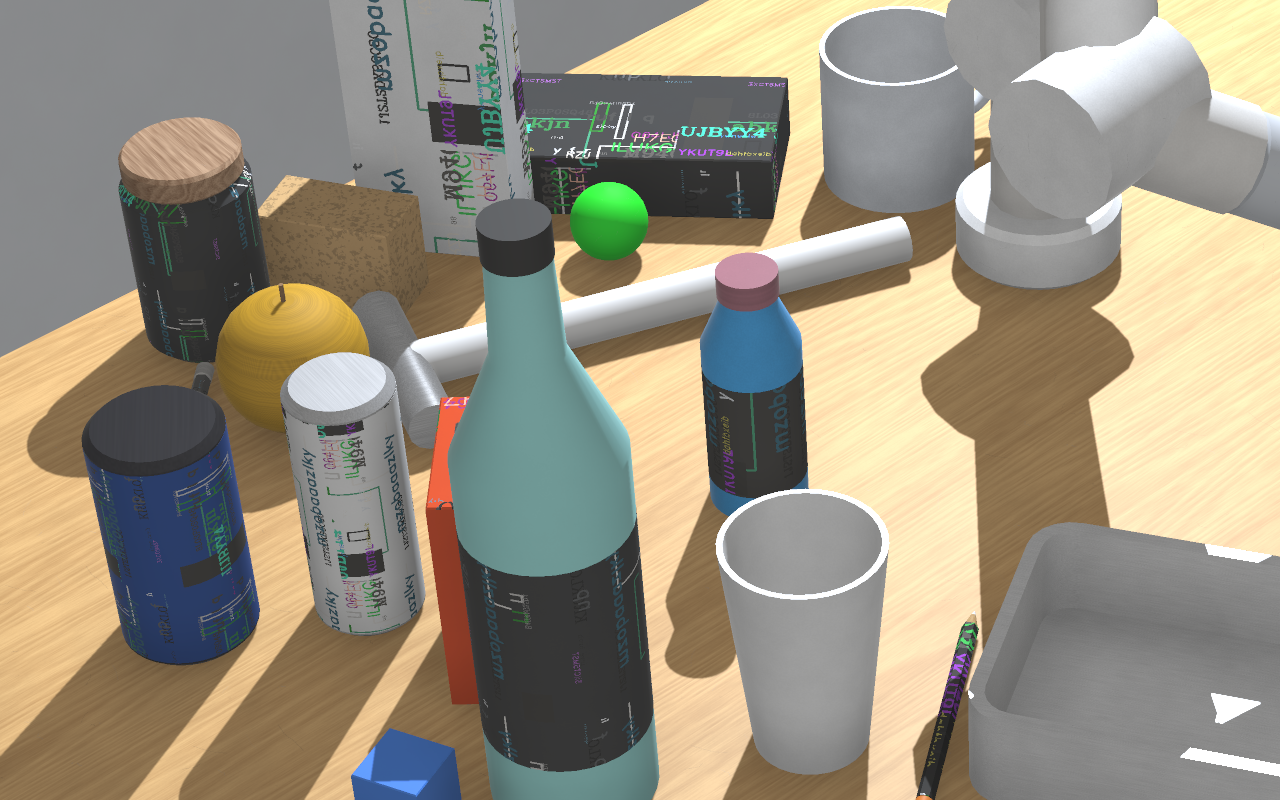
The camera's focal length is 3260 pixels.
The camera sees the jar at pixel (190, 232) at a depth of 1.67 m.
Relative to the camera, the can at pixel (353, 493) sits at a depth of 1.49 m.
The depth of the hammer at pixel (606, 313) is 1.71 m.
